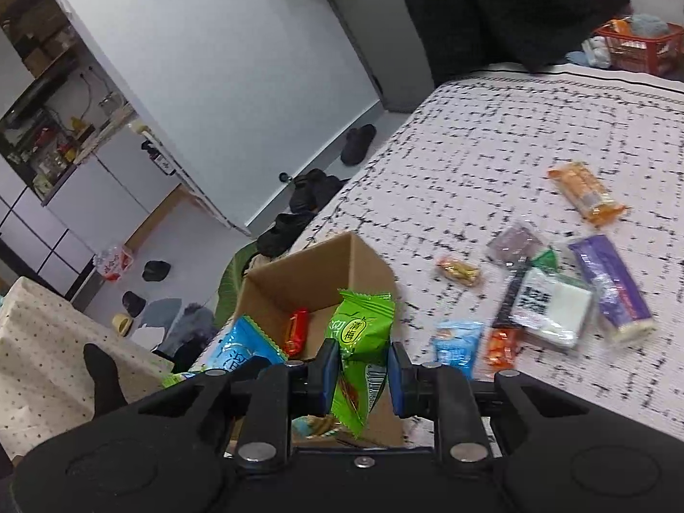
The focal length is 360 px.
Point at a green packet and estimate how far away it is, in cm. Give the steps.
Position in the image: (360, 323)
Edge pixels: (345, 425), (364, 294)
Size in pixels = √((364 − 345)² + (425 − 294)²) = 132 px
Physical size ≈ 5.5 cm
Distance from the camera = focal length × physical size ÷ size in pixels = 360 × 5.5 ÷ 132 = 15.0 cm
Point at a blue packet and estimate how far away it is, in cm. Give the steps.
Position in the image: (457, 338)
Edge pixels: (432, 340), (477, 351)
Size in pixels = √((477 − 432)² + (351 − 340)²) = 46 px
Physical size ≈ 4.3 cm
Distance from the camera = focal length × physical size ÷ size in pixels = 360 × 4.3 ÷ 46 = 33.7 cm
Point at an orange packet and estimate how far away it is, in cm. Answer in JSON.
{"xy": [577, 183], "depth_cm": 34.0}
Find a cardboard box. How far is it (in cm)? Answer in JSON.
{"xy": [309, 277], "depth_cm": 39.7}
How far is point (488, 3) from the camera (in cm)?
47.9
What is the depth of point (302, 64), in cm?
136.8
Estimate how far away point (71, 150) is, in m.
1.867
